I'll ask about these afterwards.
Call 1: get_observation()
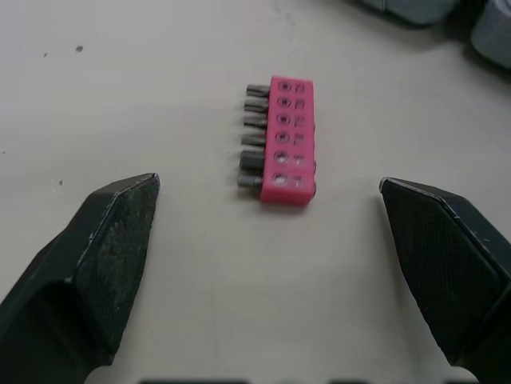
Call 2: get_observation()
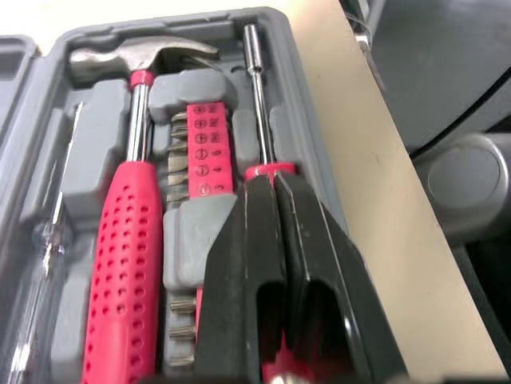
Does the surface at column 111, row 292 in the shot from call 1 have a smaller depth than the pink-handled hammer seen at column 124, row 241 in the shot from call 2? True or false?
True
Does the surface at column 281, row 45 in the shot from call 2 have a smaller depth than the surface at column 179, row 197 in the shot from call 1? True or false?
False
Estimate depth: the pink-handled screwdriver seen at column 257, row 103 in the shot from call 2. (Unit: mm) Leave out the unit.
133
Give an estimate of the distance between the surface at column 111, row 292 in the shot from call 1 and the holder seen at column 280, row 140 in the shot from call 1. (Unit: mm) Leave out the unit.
67
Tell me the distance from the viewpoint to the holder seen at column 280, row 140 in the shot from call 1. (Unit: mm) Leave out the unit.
105
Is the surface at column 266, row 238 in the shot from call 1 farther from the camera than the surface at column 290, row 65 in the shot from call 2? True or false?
False
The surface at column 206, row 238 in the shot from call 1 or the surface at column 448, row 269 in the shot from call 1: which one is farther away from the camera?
surface at column 206, row 238 in the shot from call 1
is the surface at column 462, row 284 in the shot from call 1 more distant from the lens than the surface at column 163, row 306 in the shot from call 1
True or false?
False
